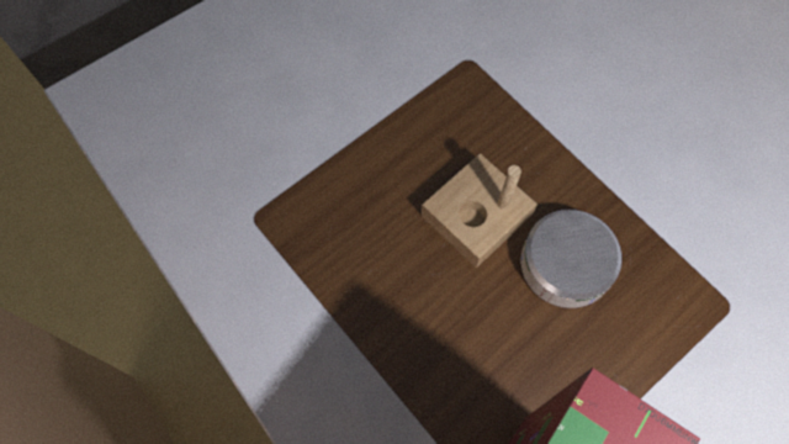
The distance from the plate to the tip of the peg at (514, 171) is 7 centimeters.
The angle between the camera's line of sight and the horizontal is 67°.
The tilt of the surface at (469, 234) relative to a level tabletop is 0°.
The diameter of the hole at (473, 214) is 3 centimeters.
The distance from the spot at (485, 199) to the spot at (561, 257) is 9 centimeters.
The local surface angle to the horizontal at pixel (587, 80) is 0°.
